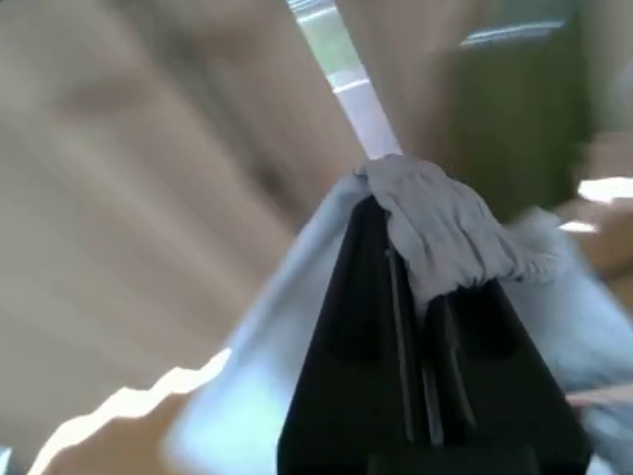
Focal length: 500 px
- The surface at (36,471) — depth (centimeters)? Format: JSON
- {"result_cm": 146.7}
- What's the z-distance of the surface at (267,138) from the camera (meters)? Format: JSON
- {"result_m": 0.796}
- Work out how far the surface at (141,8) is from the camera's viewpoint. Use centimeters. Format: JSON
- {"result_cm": 61.4}
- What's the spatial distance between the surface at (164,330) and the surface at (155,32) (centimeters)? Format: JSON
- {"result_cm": 67.2}
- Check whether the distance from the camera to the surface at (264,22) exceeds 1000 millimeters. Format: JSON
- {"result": false}
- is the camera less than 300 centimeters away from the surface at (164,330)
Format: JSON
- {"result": true}
